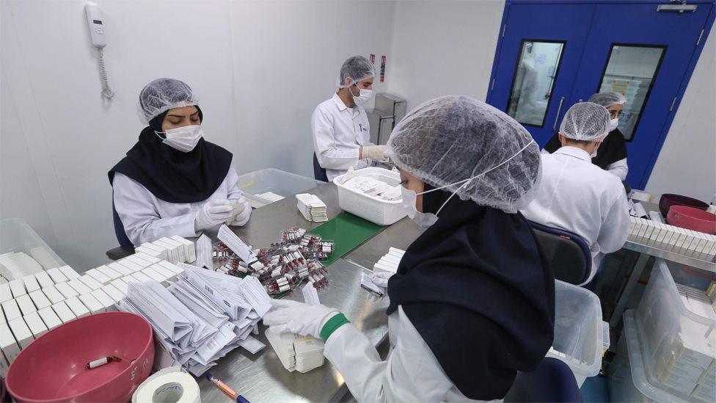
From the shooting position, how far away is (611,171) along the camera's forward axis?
10.4ft

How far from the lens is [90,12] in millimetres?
2066

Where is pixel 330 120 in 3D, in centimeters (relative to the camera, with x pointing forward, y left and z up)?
(300, 25, 74)

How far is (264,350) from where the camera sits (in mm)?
1057

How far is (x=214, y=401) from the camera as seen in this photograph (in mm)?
893

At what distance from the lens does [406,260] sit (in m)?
1.01

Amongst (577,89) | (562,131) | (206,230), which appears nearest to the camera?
(206,230)

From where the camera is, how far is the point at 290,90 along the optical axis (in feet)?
12.5

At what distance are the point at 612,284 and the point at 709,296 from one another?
70 centimetres

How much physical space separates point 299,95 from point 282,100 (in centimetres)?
28

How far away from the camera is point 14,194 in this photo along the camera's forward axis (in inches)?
81.0

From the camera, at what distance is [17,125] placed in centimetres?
198

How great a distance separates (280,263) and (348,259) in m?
0.35

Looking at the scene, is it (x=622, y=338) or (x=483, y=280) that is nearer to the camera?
(x=483, y=280)

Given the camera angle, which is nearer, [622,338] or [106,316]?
[106,316]

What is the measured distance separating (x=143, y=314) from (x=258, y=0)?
10.2ft

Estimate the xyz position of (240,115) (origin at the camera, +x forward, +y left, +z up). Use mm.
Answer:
(3311, 1174, 856)

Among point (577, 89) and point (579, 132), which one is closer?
point (579, 132)

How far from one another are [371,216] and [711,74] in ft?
13.9

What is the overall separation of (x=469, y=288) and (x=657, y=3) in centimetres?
472

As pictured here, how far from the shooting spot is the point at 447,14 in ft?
15.6

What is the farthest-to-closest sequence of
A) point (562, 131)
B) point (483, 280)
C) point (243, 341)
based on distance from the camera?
point (562, 131), point (243, 341), point (483, 280)

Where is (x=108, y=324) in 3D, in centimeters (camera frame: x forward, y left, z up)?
(92, 69, -34)
